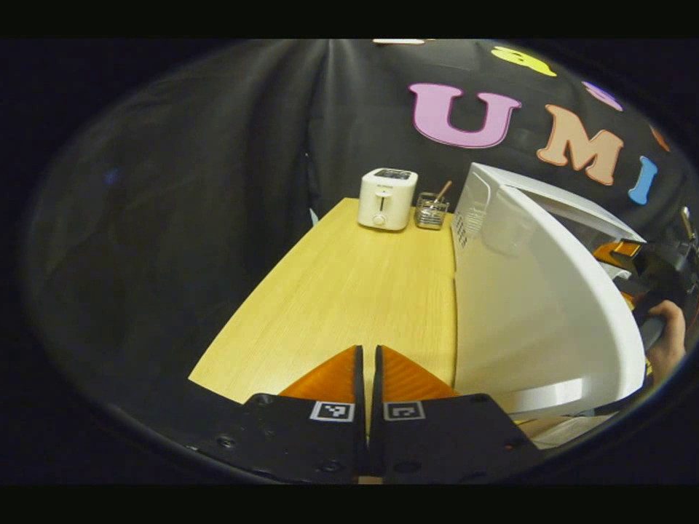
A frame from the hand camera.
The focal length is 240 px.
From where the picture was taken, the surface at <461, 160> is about 0.581 m away.
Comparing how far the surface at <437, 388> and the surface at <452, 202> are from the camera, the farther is the surface at <452, 202>.
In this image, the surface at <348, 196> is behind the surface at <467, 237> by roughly 0.378 m.
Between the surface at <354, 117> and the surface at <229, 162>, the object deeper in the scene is the surface at <354, 117>.
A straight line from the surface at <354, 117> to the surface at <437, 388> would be 0.768 m long.
